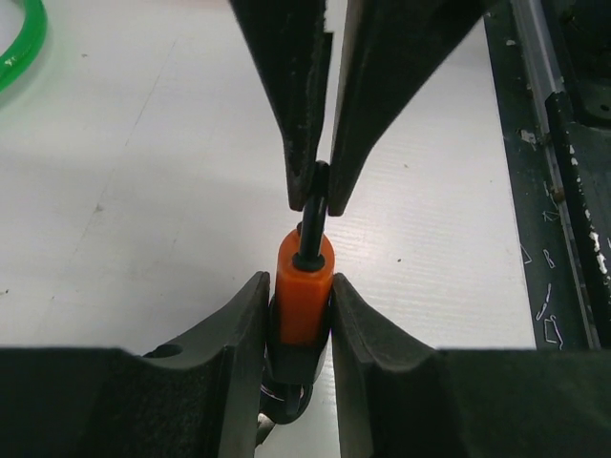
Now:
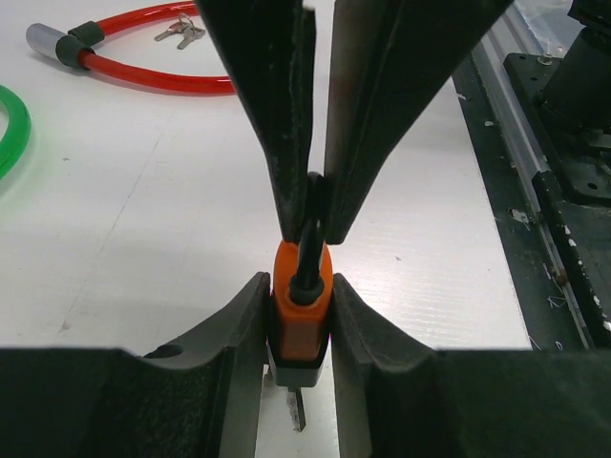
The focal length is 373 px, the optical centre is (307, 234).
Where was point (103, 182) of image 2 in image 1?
[124, 81]
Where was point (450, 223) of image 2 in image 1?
[459, 137]
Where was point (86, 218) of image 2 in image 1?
[110, 113]
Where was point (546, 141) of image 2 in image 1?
[567, 61]
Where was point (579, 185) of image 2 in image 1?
[592, 107]
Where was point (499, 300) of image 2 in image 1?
[497, 208]
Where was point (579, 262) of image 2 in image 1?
[578, 180]
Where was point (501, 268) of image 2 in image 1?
[503, 181]
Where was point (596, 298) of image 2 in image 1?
[587, 211]
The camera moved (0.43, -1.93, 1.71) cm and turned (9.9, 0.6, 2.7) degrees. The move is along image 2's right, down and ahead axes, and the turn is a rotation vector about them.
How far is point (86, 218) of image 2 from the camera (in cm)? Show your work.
Match in image 1: (110, 113)
Lens distortion: small
Corrected for the turn = (110, 113) rotated by (-9.9, -0.6, -2.7) degrees = (109, 190)
Shift in y = 190 - 218 = -28 px
Pixels from centre = 190 - 234 = -44 px
Depth = (focal length × move down - pixels from centre × move ahead) / shift = (373 × (-1.93) - (-44) × 1.71) / (-28) = (-719.89 - (-75.24)) / (-28) = -644.65 / (-28) = 23.0 cm
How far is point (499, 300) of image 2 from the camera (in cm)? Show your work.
Match in image 1: (497, 208)
Lens distortion: small
Corrected for the turn = (497, 208) rotated by (-9.9, -0.6, -2.7) degrees = (492, 264)
Shift in y = 264 - 300 = -36 px
Pixels from centre = 264 - 234 = 30 px
Depth = (focal length × move down - pixels from centre × move ahead) / shift = (373 × (-1.93) - 30 × 1.71) / (-36) = (-719.89 - 51.3) / (-36) = -771.19 / (-36) = 21.4 cm
